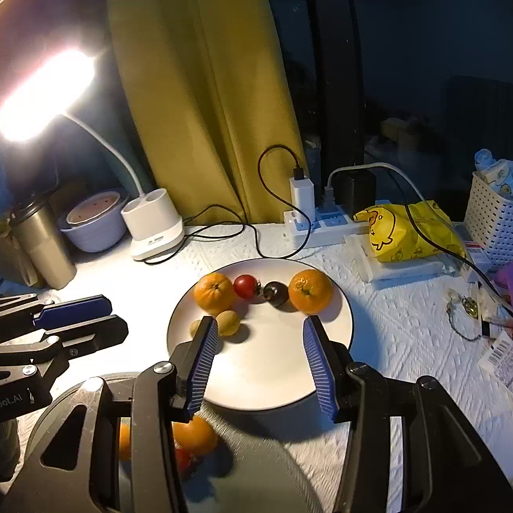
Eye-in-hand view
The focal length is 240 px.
Relative to the yellow bag located at x=394, y=239, the power strip located at x=330, y=227 is, in the camera's directions, 54 mm left, 23 mm up and 83 mm forward.
If the robot picked up the yellow bag located at x=394, y=239, it would carry it to the white plate located at x=260, y=369 by moving it to the left in the frame.
For the cherry tomato located at x=247, y=285 to get to the power strip, it must be dragged across the image to the right.
toward the white plate located at x=260, y=369, the camera-relative depth direction for the power strip: closer
Vertical direction in the photo, the yellow bag located at x=394, y=239 to the white plate located at x=260, y=369: down.
The way the cherry tomato located at x=247, y=285 must go, vertically in the frame, to land at the white plate located at x=260, y=369 is down.
